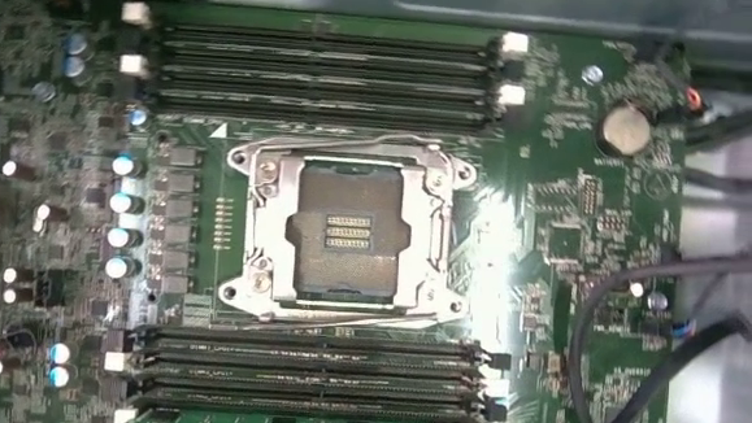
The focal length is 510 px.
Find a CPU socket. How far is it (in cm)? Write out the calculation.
Location: (350, 231)
Edge pixels: (246, 224), (450, 234)
Size in the image = √((450 - 246)² + (234 - 224)²) = 204 px
True size ≈ 8.4 cm
Depth = focal length × true size / size in the image = 510 × 8.4 / 204 = 21.0 cm
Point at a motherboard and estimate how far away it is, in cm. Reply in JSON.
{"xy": [282, 230], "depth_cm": 20.5}
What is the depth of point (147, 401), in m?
0.207
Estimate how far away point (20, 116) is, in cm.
21.0
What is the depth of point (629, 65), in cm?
21.8
